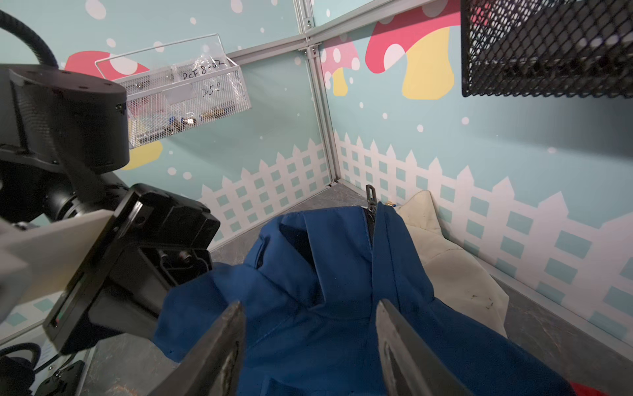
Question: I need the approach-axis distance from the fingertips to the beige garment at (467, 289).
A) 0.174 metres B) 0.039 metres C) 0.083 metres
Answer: A

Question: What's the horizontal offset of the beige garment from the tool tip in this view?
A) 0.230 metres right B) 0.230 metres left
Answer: A

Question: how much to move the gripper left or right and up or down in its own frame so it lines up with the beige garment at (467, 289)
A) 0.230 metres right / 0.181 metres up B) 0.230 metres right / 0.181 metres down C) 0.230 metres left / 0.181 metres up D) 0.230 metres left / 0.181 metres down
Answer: B

